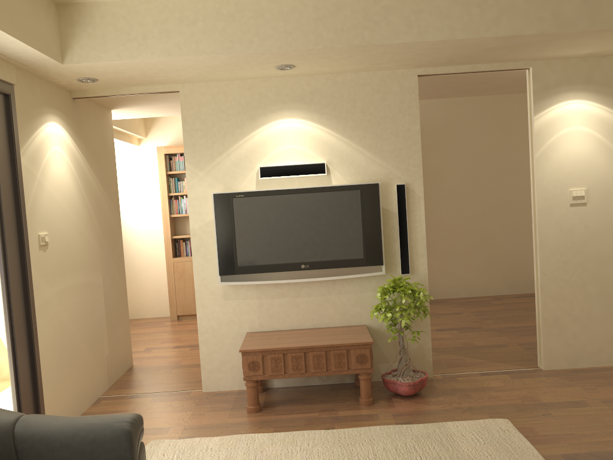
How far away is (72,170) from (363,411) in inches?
117

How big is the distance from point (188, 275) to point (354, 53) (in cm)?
458

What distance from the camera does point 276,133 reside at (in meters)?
4.41

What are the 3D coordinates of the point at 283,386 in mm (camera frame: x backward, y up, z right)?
(-4533, -1337, -197)

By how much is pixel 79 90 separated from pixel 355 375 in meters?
3.29

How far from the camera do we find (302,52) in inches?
145

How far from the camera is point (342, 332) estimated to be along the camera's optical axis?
4.31 meters

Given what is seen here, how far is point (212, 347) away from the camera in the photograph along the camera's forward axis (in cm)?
451

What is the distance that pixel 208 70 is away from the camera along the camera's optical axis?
13.2 ft

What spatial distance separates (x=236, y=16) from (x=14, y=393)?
2845 mm

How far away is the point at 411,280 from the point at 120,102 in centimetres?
312

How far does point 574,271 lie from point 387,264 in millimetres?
1589

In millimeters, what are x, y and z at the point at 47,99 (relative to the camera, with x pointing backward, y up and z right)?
(-3981, 976, -1941)

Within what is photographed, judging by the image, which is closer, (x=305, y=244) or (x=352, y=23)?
(x=352, y=23)

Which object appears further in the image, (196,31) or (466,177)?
(466,177)

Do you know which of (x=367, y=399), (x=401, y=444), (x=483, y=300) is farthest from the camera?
(x=483, y=300)

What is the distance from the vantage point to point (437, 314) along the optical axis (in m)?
6.84

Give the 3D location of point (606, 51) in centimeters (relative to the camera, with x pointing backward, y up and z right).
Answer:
(-420, 142, 237)

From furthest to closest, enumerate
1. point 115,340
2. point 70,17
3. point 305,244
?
point 115,340, point 305,244, point 70,17

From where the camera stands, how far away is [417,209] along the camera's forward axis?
4448mm

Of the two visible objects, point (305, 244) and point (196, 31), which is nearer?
point (196, 31)

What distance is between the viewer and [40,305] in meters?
3.68

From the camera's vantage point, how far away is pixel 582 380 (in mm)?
4245
